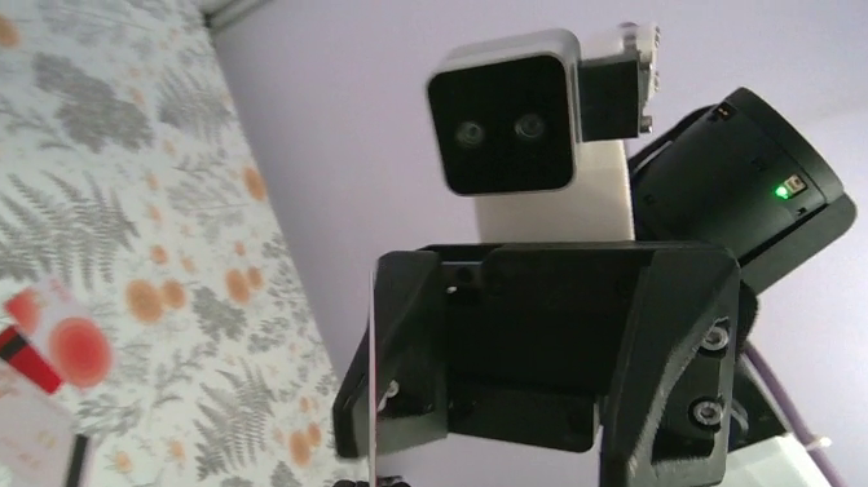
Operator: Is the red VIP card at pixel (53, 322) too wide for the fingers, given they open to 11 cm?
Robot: no
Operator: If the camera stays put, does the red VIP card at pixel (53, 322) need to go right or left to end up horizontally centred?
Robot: right
